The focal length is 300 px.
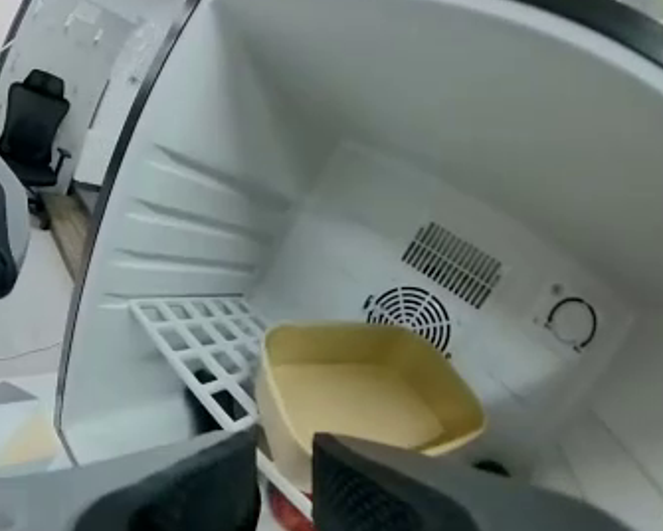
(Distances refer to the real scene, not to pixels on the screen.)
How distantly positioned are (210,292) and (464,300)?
25.8 centimetres

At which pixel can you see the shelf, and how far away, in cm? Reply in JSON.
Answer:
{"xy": [181, 335], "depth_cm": 22.0}

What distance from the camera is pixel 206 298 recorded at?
302 mm

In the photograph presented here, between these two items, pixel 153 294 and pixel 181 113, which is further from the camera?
pixel 153 294

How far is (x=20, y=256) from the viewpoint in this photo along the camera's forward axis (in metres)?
0.110

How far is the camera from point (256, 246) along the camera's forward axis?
0.329 meters

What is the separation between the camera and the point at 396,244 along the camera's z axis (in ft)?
1.011

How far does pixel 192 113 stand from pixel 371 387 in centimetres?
25.1

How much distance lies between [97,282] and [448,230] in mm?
311

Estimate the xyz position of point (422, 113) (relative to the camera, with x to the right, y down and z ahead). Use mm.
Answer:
(62, -100, 190)

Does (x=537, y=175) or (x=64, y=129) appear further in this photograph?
(x=64, y=129)

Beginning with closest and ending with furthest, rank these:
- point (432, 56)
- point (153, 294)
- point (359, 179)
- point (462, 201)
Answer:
1. point (432, 56)
2. point (153, 294)
3. point (462, 201)
4. point (359, 179)

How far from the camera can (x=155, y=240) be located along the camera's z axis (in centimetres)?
21.2

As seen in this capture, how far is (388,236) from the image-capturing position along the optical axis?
1.023 ft

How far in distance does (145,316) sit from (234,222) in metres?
0.122

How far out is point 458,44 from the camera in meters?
0.111

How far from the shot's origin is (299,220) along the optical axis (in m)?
0.352

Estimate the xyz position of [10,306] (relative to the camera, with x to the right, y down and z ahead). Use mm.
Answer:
(-1705, 195, 1056)
